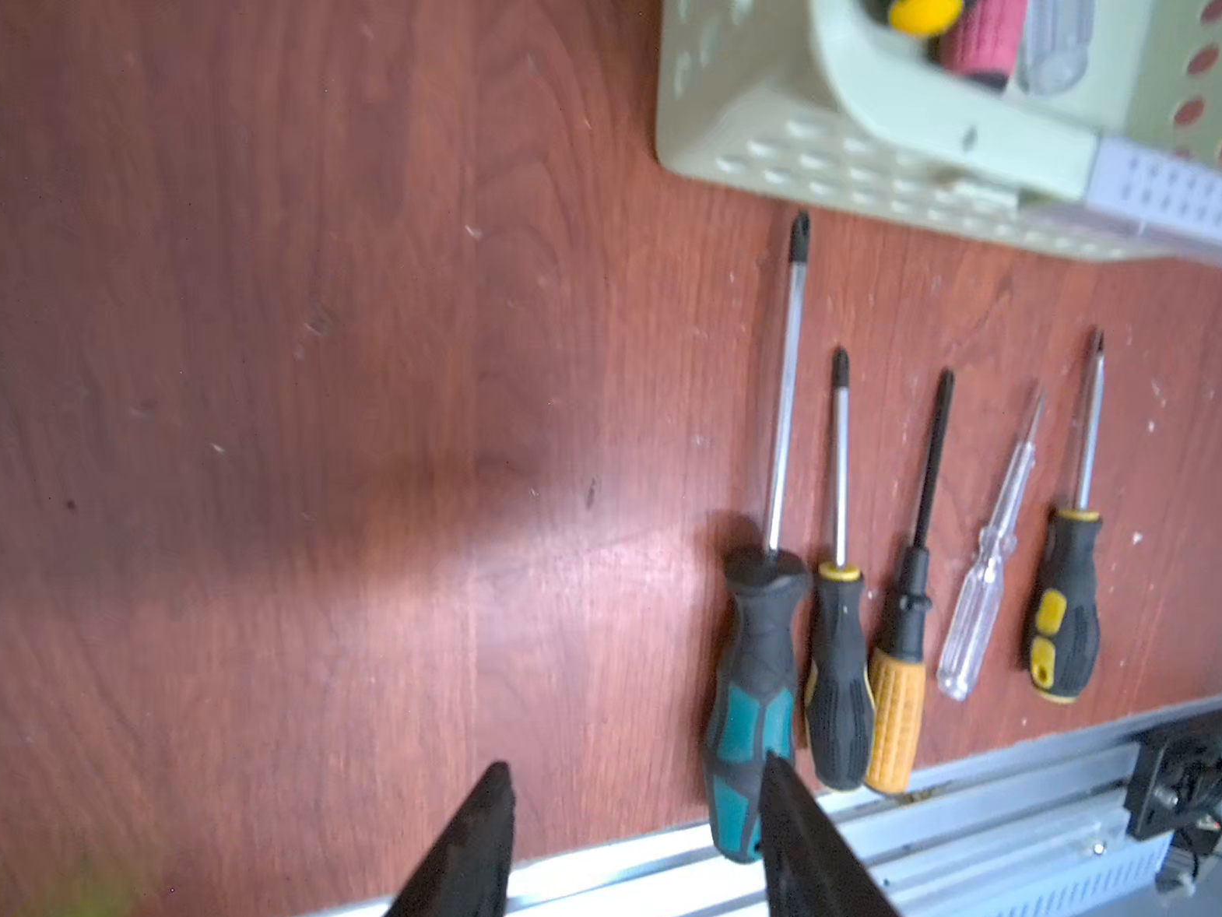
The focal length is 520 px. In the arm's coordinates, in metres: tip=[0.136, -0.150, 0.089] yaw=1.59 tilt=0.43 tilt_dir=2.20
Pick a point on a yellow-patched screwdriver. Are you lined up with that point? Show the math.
Yellow-patched screwdriver: pixel (1065, 615)
Spot straight below the gripper: (556, 586)
Error right in the image ~ 0.227 m
Error up in the image ~ -0.041 m
Image right, in the arm's axes = (cos(yaw), sin(yaw)) = (cos(1.59), sin(1.59)) = (-0.019, 1.000)
Image up, in the arm's axes = (-sin(yaw), cos(yaw)) = (-1.000, -0.019)
Move = error right * image right + error up * image up = 0.227 * (-0.019, 1.000) + (-0.041) * (-1.000, -0.019) = (0.037, 0.228) m
New position = tip + move = (0.136, -0.150) + (0.037, 0.228) = (0.173, 0.078) m
Length of the move = sqrt(0.037**2 + 0.228**2) = 0.231 m
Lined up (within 0.02 m)? 0.231 >= 0.02, so no
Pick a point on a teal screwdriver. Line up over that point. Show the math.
Teal screwdriver: pixel (753, 686)
Spot straight below the gripper: (556, 586)
Error right in the image ~ 0.059 m
Error up in the image ~ -0.033 m
Image right, in the arm's axes = (cos(yaw), sin(yaw)) = (cos(1.59), sin(1.59)) = (-0.019, 1.000)
Image up, in the arm's axes = (-sin(yaw), cos(yaw)) = (-1.000, -0.019)
Move = error right * image right + error up * image up = 0.059 * (-0.019, 1.000) + (-0.033) * (-1.000, -0.019) = (0.032, 0.060) m
New position = tip + move = (0.136, -0.150) + (0.032, 0.060) = (0.168, -0.090) m
Length of the move = sqrt(0.032**2 + 0.060**2) = 0.068 m
Lined up before moving (within 0.02 m)? 0.068 >= 0.02, so no
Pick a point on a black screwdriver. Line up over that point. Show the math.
Black screwdriver: pixel (841, 686)
Spot straight below the gripper: (556, 586)
Error right in the image ~ 0.101 m
Error up in the image ~ -0.046 m
Image right, in the arm's axes = (cos(yaw), sin(yaw)) = (cos(1.59), sin(1.59)) = (-0.019, 1.000)
Image up, in the arm's axes = (-sin(yaw), cos(yaw)) = (-1.000, -0.019)
Move = error right * image right + error up * image up = 0.101 * (-0.019, 1.000) + (-0.046) * (-1.000, -0.019) = (0.044, 0.102) m
New position = tip + move = (0.136, -0.150) + (0.044, 0.102) = (0.180, -0.048) m
Length of the move = sqrt(0.044**2 + 0.102**2) = 0.111 m
Lined up before moving (within 0.02 m)? 0.111 >= 0.02, so no
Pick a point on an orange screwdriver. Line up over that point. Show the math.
Orange screwdriver: pixel (897, 712)
Spot straight below the gripper: (556, 586)
Error right in the image ~ 0.131 m
Error up in the image ~ -0.065 m
Image right, in the arm's axes = (cos(yaw), sin(yaw)) = (cos(1.59), sin(1.59)) = (-0.019, 1.000)
Image up, in the arm's axes = (-sin(yaw), cos(yaw)) = (-1.000, -0.019)
Move = error right * image right + error up * image up = 0.131 * (-0.019, 1.000) + (-0.065) * (-1.000, -0.019) = (0.063, 0.132) m
New position = tip + move = (0.136, -0.150) + (0.063, 0.132) = (0.199, -0.018) m
Length of the move = sqrt(0.063**2 + 0.132**2) = 0.146 m
Lined up before moving (within 0.02 m)? 0.146 >= 0.02, so no
